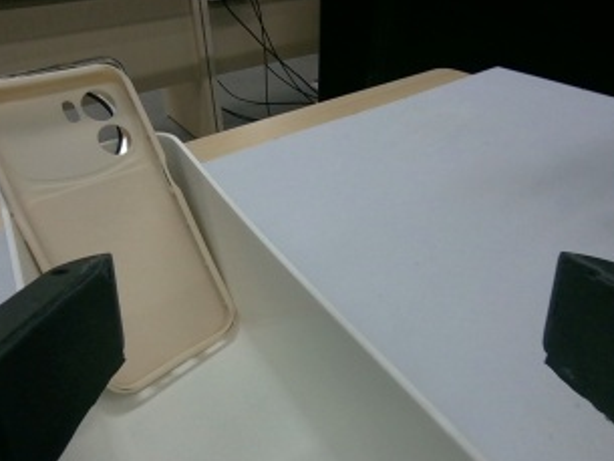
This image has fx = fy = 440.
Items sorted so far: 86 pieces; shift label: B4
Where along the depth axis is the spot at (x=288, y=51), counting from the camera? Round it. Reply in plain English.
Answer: Close to 179 cm.
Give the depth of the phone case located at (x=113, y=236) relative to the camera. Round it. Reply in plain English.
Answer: Around 23 cm.
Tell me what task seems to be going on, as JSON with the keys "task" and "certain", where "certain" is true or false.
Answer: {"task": "picking up a phone case from a white box or placing it there", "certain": false}
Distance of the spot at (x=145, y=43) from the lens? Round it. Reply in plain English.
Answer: It's about 149 cm away.
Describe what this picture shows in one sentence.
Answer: A beige phone case leans inside a white open box on a pale table, with two dark gripper fingers at the sides and some cables in the background.
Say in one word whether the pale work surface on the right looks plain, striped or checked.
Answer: Plain
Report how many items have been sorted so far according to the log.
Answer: So far, 86 pieces have been sorted.
